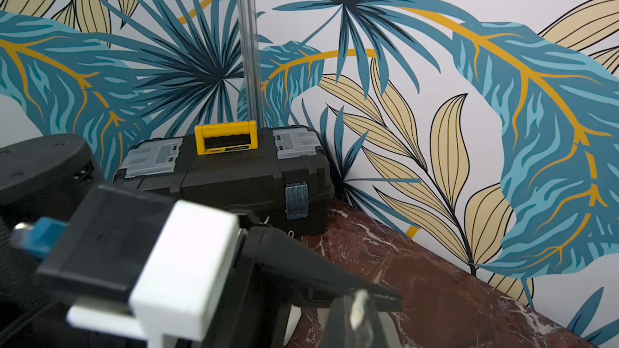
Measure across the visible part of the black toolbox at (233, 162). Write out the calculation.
Physical size ≈ 40.8 cm
Edges: (153, 139), (334, 191)
Apparent size = √((334 − 153)² + (191 − 139)²) = 188 px
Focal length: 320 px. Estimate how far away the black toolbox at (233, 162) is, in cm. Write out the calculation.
Depth = focal length × physical size / apparent size = 320 × 40.8 / 188 = 69.4 cm
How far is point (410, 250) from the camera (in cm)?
72.2
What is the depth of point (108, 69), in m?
0.65
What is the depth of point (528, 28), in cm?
50.0
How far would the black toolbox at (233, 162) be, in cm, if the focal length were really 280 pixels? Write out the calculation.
Depth = focal length × physical size / apparent size = 280 × 40.8 / 188 = 60.8 cm
